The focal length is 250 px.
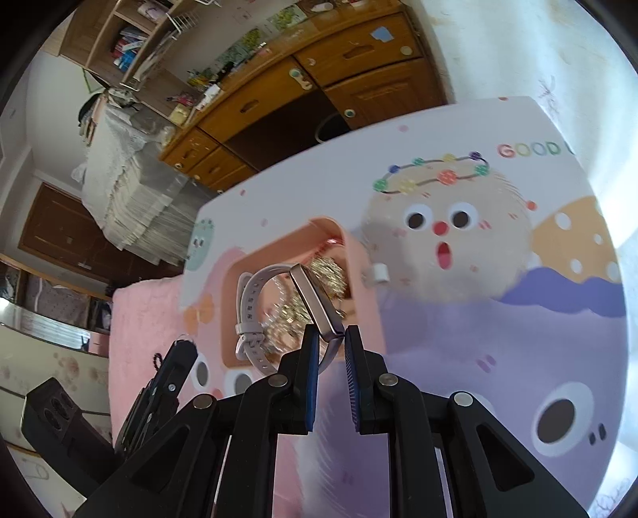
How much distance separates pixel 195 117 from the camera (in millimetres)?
708

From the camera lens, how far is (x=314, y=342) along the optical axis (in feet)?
0.342

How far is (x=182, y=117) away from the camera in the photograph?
0.802 m

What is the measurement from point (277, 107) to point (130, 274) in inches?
125.47

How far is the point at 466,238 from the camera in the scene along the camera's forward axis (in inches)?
7.71

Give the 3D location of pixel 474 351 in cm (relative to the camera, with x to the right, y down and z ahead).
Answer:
(11.8, 6.3, 16.8)

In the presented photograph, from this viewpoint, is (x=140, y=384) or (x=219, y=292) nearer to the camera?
(x=219, y=292)

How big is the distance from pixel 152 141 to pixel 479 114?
1392mm

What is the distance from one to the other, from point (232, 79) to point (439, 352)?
1004 mm

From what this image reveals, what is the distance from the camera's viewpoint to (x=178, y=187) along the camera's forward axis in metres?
1.089

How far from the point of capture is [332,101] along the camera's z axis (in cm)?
65.4

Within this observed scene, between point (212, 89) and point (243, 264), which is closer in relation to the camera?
point (243, 264)

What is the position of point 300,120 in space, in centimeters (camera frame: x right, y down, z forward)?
(-15.1, -79.7, 108.4)

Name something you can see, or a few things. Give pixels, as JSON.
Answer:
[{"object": "pale-strapped watch", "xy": [255, 315]}]

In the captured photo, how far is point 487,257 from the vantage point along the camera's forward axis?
0.595ft

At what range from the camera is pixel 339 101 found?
0.651 meters

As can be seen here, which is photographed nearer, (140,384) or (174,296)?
(174,296)

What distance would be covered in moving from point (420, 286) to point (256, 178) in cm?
33.8
